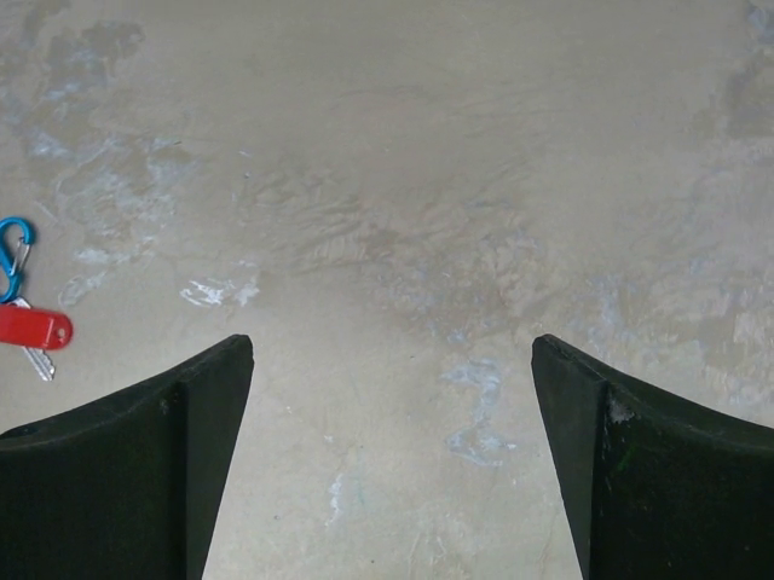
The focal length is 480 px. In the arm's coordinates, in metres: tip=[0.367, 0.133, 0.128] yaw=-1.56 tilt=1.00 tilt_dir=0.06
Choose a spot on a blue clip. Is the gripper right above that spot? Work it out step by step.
Blue clip: pixel (12, 260)
Where the gripper would land: (410, 345)
Error right in the picture ≈ -0.232 m
Error up in the picture ≈ 0.052 m
Picture right, in the arm's axes = (cos(yaw), sin(yaw)) = (cos(-1.56), sin(-1.56)) = (0.011, -1.000)
Picture up, in the arm's axes = (-sin(yaw), cos(yaw)) = (1.000, 0.011)
Move = error right * picture right + error up * picture up = -0.232 * (0.011, -1.000) + 0.052 * (1.000, 0.011) = (0.049, 0.233) m
Goal = tip + move = (0.367, 0.133) + (0.049, 0.233) = (0.416, 0.366) m
Length of the move = sqrt(0.049^2 + 0.233^2) = 0.238 m
Lined up (within 0.02 m)? 0.238 >= 0.02, so no
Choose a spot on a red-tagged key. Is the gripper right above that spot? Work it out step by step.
Red-tagged key: pixel (26, 326)
Where the gripper would land: (410, 345)
Error right in the picture ≈ -0.222 m
Error up in the picture ≈ 0.012 m
Picture right, in the arm's axes = (cos(yaw), sin(yaw)) = (cos(-1.56), sin(-1.56)) = (0.011, -1.000)
Picture up, in the arm's axes = (-sin(yaw), cos(yaw)) = (1.000, 0.011)
Move = error right * picture right + error up * picture up = -0.222 * (0.011, -1.000) + 0.012 * (1.000, 0.011) = (0.010, 0.222) m
Goal = tip + move = (0.367, 0.133) + (0.010, 0.222) = (0.377, 0.355) m
Length of the move = sqrt(0.010^2 + 0.222^2) = 0.222 m
Lined up (within 0.02 m)? 0.222 >= 0.02, so no
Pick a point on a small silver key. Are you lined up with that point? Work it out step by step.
Small silver key: pixel (41, 363)
Where the gripper would land: (410, 345)
Error right in the picture ≈ -0.215 m
Error up in the picture ≈ -0.009 m
Picture right, in the arm's axes = (cos(yaw), sin(yaw)) = (cos(-1.56), sin(-1.56)) = (0.011, -1.000)
Picture up, in the arm's axes = (-sin(yaw), cos(yaw)) = (1.000, 0.011)
Move = error right * picture right + error up * picture up = -0.215 * (0.011, -1.000) + (-0.009) * (1.000, 0.011) = (-0.011, 0.215) m
Goal = tip + move = (0.367, 0.133) + (-0.011, 0.215) = (0.356, 0.348) m
Length of the move = sqrt((-0.011)^2 + 0.215^2) = 0.215 m
Lined up (within 0.02 m)? 0.215 >= 0.02, so no
